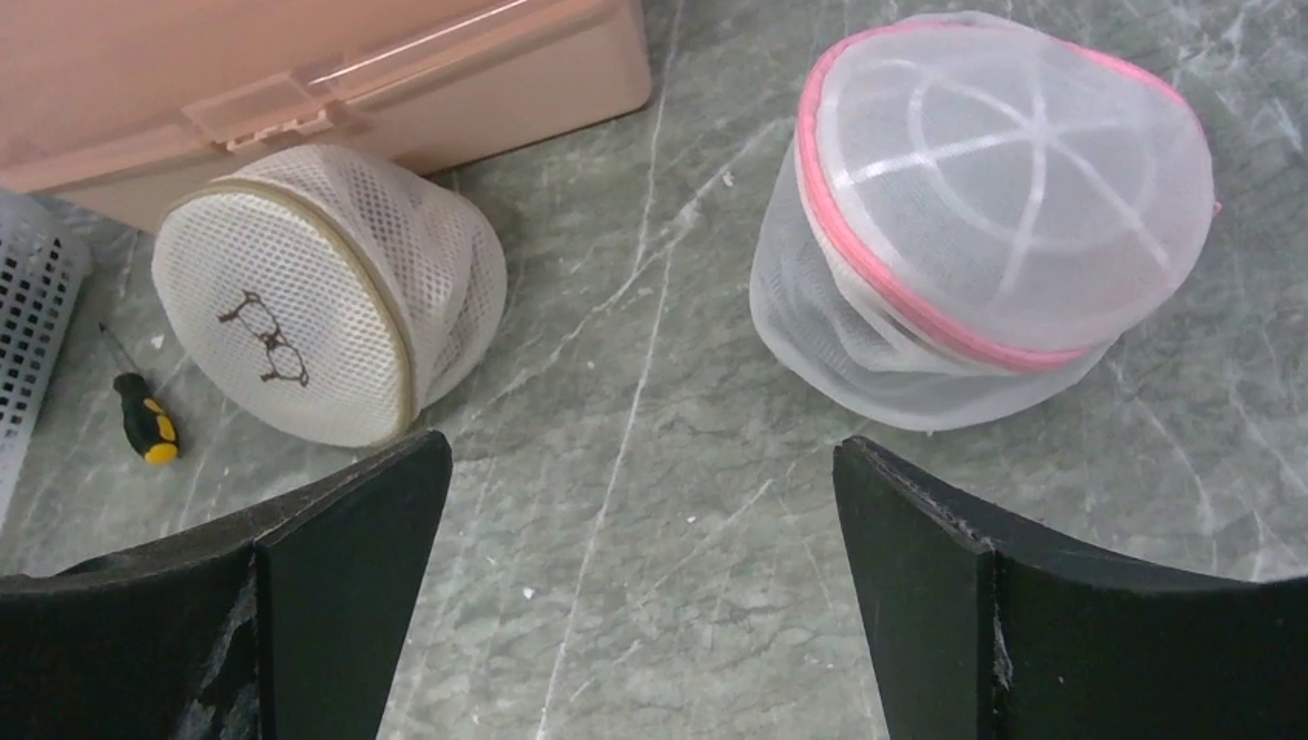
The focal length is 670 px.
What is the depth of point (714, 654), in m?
0.33
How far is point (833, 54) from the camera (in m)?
0.26
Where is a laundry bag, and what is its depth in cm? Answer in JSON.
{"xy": [329, 265], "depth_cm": 31.9}
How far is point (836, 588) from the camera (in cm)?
32.2
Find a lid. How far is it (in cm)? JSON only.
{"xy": [147, 84], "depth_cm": 35.5}
